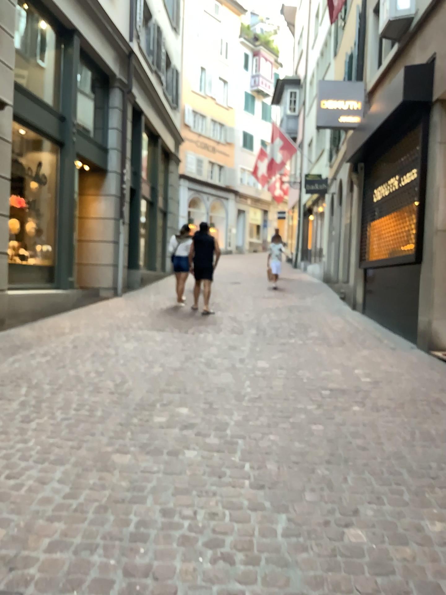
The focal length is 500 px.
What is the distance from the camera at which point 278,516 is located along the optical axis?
2.32m

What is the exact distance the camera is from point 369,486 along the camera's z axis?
8.61 ft

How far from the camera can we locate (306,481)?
2664 mm

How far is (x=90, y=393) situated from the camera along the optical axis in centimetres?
406

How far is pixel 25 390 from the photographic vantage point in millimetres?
4062

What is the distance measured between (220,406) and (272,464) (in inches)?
40.5

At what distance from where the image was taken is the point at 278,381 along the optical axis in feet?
14.8

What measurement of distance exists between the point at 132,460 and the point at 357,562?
1.37 metres

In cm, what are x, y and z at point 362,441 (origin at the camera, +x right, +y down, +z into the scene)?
(90, 96, 320)

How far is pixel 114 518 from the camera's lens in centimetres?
227

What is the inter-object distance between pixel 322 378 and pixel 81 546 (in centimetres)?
295

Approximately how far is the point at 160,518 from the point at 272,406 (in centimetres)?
171

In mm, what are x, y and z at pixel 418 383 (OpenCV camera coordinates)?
(1761, 830, 4500)

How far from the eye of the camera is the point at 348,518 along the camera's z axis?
2.31m

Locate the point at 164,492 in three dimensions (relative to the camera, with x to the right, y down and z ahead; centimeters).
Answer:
(-29, 101, 251)

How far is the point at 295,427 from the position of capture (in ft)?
11.2
